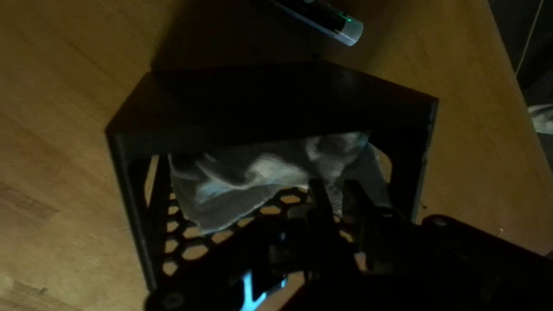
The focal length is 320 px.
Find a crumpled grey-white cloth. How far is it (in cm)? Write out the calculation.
Location: (267, 171)
Endpoints: (176, 196), (380, 169)
Size in the image = sqrt((380 - 176)**2 + (196 - 169)**2) = 206 px
Physical size ~ 11.0 cm
Distance = focal length * physical size / size in the image = 320 * 11.0 / 206 = 17.1 cm
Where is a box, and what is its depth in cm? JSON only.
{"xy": [282, 101], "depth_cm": 13.9}
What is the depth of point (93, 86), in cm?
22.2
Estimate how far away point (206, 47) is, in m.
0.230
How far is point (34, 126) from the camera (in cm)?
22.3
